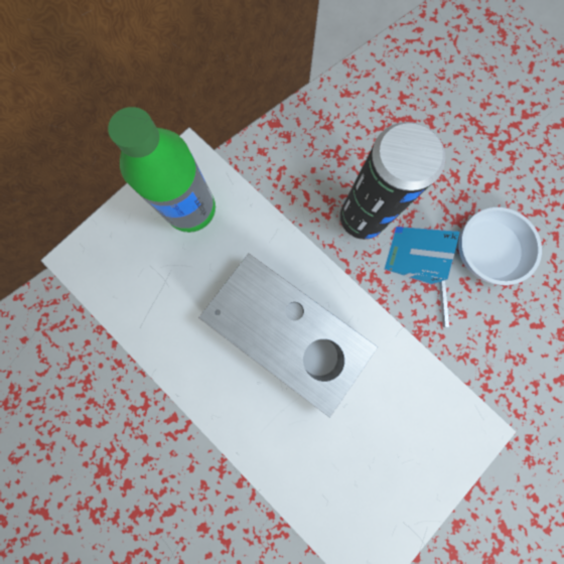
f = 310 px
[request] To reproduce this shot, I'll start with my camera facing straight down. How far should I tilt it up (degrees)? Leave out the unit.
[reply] 9
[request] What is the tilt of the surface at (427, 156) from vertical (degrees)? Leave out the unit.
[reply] 90
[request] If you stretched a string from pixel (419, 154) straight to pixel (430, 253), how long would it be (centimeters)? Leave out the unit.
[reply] 13.3
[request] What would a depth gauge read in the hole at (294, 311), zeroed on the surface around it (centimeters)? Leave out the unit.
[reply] 1.0
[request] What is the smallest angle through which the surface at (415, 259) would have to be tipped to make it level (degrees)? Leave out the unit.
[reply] 32
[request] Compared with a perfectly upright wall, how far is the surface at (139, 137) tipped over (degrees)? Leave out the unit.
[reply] 89
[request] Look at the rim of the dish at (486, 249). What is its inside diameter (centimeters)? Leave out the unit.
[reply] 7.7
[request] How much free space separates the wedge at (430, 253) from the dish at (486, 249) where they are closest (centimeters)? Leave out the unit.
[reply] 1.1
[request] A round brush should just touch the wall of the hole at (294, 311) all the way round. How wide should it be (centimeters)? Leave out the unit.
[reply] 1.8
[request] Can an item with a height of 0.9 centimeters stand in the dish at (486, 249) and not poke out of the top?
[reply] Yes
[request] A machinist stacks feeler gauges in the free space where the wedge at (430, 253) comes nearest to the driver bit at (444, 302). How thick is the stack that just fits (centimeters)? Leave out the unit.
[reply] 0.5
